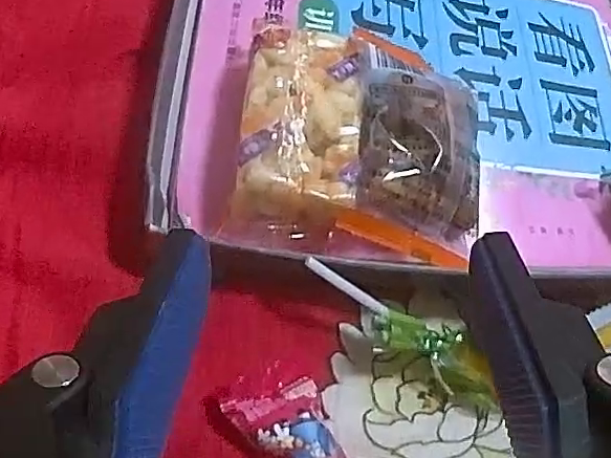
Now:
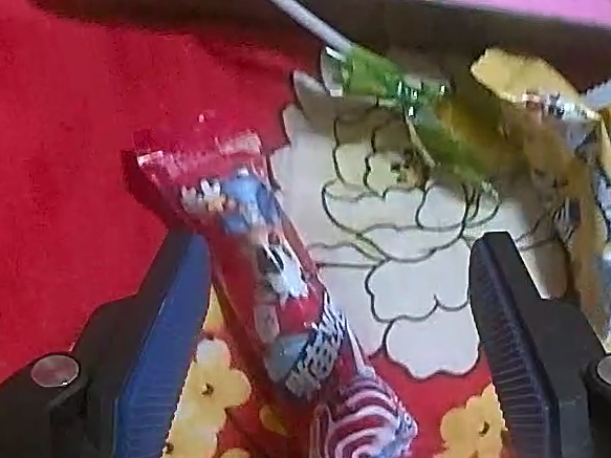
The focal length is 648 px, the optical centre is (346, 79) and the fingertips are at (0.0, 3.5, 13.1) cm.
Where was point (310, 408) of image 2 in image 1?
out of view
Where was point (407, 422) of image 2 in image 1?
out of view
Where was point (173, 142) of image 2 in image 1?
[246, 389]
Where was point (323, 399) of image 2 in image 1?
out of view
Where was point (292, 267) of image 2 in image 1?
out of view
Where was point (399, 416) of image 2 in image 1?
out of view
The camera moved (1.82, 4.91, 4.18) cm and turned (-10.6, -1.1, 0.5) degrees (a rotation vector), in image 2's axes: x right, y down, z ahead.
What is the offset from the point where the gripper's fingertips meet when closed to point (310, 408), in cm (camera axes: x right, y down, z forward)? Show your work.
Match in image 1: out of view, so can't triangulate
Depth by eye ~ 14.5 cm
Right of the camera ~ -0.9 cm
Down from the camera ~ 8.1 cm
Offset = (right, down, depth) - fingertips = (-0.9, 8.1, 14.5) - (0.0, 3.5, 13.1) = (-0.9, 4.6, 1.4) cm
Would closing now pinch that exact spot? no
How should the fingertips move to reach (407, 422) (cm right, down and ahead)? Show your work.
Match in image 1: out of view, so can't triangulate
Depth by eye ~ 15.0 cm
Right of the camera ~ 1.6 cm
Down from the camera ~ 8.9 cm
Offset = (right, down, depth) - fingertips = (1.6, 8.9, 15.0) - (0.0, 3.5, 13.1) = (1.6, 5.4, 1.9) cm
Would closing now pinch that exact spot? no
